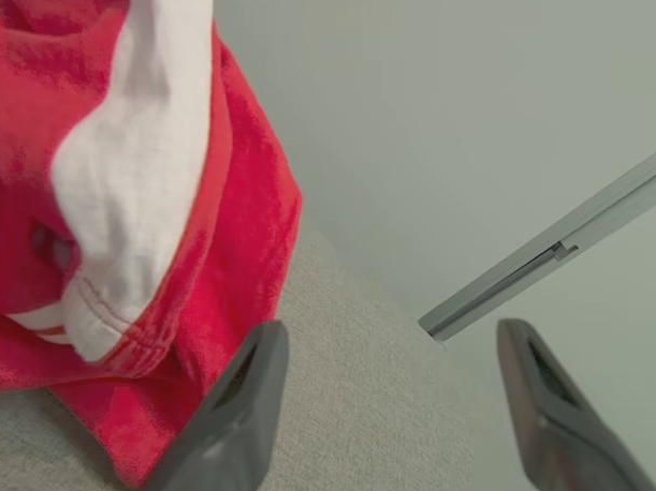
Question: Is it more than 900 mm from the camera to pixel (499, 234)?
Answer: No

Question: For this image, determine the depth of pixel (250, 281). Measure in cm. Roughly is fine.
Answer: 19

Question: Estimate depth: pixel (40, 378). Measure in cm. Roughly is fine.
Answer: 17

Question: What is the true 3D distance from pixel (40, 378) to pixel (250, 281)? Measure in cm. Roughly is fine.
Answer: 7

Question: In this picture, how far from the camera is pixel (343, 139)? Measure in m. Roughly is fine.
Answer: 0.71

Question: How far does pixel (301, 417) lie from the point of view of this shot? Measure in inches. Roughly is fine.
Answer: 11

